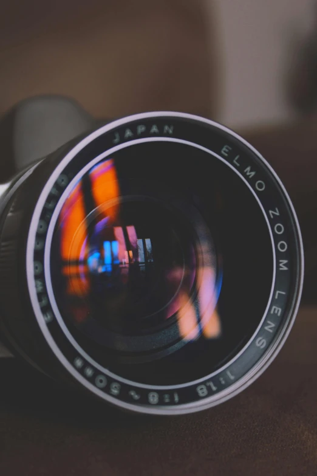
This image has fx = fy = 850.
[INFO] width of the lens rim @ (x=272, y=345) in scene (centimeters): 5.1
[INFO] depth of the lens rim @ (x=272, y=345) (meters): 0.153
